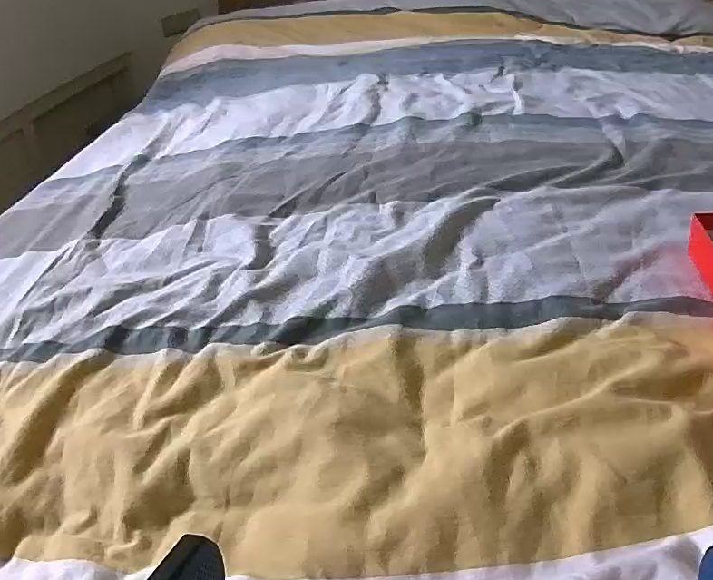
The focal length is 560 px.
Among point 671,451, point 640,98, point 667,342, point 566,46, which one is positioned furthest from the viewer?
point 566,46

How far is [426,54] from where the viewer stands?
1161 millimetres

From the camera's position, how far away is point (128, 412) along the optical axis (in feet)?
1.163

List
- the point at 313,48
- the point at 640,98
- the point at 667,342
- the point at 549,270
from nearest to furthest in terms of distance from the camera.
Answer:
the point at 667,342 → the point at 549,270 → the point at 640,98 → the point at 313,48

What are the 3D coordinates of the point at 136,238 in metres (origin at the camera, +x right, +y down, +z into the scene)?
(-0.242, -0.062, 0.580)

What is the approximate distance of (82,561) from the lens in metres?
0.260

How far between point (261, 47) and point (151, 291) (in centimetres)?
115.3

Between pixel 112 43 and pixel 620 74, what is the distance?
6.198 ft

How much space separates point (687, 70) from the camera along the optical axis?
0.954 meters

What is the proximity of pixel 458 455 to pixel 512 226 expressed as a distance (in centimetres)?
25.3

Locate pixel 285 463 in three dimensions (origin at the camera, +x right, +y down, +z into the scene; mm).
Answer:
(-40, 91, 290)

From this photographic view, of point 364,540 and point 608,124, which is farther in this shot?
point 608,124

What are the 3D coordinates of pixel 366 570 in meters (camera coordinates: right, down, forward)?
(0.001, 0.123, 0.226)

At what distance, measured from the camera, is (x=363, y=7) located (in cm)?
149.7

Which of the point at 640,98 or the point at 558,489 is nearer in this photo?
the point at 558,489

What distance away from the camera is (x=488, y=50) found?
114.9cm

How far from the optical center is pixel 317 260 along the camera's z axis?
1.525ft

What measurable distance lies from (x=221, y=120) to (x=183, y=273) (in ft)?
1.747

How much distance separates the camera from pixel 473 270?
0.414 metres

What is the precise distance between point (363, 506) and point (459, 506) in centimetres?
4.7

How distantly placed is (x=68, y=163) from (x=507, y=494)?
989 millimetres

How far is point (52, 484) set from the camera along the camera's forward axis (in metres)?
0.319
